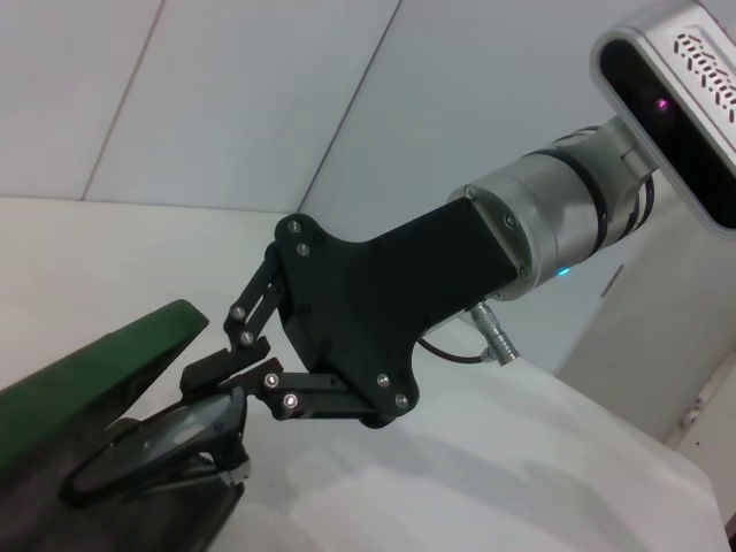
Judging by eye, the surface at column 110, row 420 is 28.9 cm from the camera.
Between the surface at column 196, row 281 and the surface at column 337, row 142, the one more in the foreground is the surface at column 196, row 281.
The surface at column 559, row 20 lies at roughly 81.0 cm from the camera.
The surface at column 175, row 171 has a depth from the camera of 66.7 cm.
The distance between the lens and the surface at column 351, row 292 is 26.5 cm.
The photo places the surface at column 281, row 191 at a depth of 88.1 cm.
